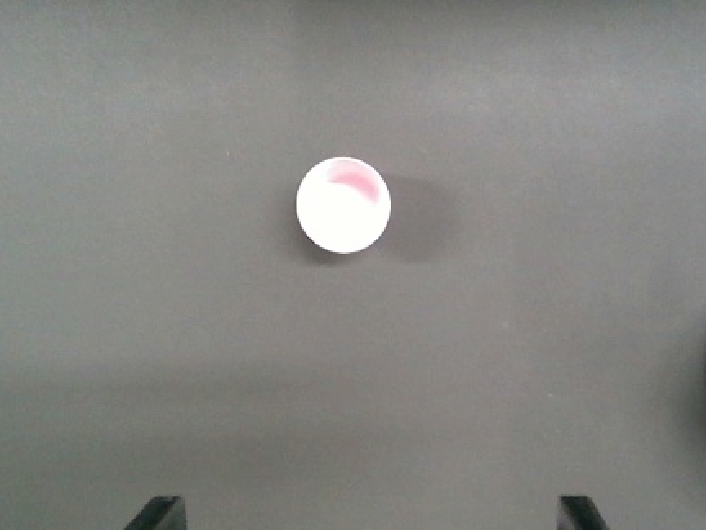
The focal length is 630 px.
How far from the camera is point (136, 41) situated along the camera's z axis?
589 millimetres

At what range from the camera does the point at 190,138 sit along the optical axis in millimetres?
597

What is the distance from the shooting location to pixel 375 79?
58.1 centimetres

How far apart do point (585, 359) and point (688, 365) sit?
103mm

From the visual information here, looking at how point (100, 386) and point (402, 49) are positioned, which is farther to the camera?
point (100, 386)

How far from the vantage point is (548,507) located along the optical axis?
0.619 m

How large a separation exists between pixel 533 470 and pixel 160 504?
1.764 ft

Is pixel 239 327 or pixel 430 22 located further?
pixel 239 327

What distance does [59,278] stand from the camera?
2.036 feet

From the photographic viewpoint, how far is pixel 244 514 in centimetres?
63.8

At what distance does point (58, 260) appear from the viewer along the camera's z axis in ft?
2.028

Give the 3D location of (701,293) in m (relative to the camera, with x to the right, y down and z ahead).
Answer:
(0.336, 0.027, 0.583)

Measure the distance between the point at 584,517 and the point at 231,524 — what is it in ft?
1.900

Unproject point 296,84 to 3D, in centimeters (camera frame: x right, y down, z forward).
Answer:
(-5.0, -16.3, 58.6)

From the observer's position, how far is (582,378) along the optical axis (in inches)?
23.64

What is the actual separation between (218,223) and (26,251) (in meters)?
0.184

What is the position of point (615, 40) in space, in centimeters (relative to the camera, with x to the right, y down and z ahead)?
(23.7, -20.3, 56.2)

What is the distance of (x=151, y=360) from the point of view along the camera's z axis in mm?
625

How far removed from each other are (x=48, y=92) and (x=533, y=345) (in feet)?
1.665

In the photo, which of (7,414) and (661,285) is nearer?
(661,285)

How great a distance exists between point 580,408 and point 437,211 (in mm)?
241
